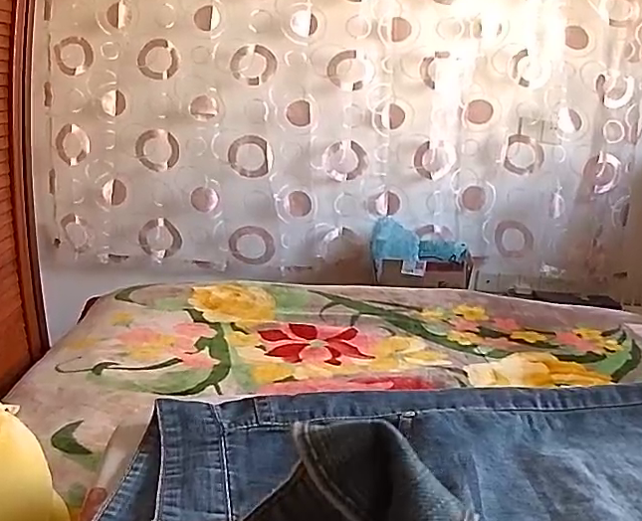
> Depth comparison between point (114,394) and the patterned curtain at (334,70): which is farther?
the patterned curtain at (334,70)
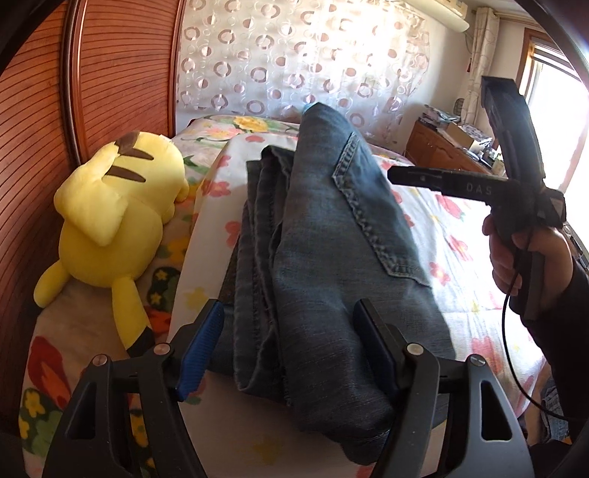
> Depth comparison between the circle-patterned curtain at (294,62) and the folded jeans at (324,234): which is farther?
the circle-patterned curtain
